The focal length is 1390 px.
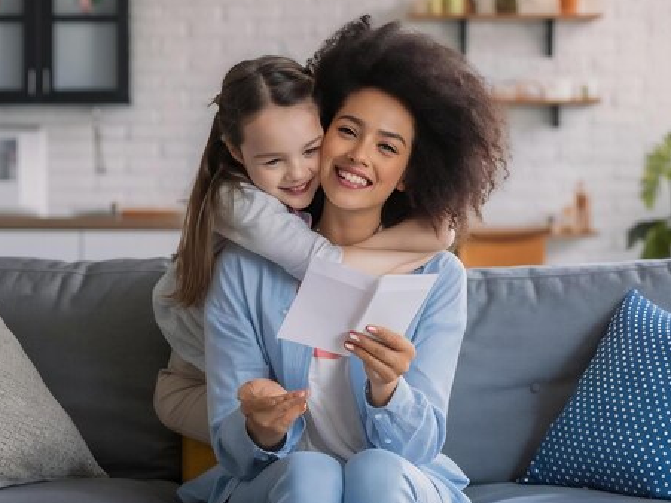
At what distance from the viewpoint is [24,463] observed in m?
2.64

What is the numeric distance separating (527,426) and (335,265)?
0.91m

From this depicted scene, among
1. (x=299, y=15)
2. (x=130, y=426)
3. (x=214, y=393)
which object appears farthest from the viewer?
(x=299, y=15)

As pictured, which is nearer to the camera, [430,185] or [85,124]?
[430,185]

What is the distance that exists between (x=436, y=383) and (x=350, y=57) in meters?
0.60

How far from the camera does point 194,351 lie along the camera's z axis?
2.67 m

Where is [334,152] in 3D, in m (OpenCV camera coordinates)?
(0.00, -0.17, 2.44)

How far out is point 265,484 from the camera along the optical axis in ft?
7.53

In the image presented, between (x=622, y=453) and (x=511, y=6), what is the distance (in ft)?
13.7

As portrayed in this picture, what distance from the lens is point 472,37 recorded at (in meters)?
6.73

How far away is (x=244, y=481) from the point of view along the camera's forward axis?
2400 mm

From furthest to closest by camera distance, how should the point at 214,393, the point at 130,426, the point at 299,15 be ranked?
the point at 299,15 → the point at 130,426 → the point at 214,393

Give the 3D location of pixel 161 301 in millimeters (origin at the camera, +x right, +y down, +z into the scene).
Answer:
(-335, 96, 2687)

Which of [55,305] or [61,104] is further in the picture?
[61,104]

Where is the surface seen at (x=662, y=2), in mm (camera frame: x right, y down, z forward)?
(1575, -1200, 6665)

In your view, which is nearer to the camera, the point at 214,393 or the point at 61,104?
the point at 214,393

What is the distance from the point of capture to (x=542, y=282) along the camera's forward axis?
9.74 feet

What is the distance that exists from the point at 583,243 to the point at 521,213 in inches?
13.2

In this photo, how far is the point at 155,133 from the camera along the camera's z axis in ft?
22.2

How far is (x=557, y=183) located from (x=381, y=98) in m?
4.39

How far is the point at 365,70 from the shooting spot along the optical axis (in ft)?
8.16

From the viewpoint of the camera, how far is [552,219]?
6.70 m

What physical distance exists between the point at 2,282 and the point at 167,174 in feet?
12.7
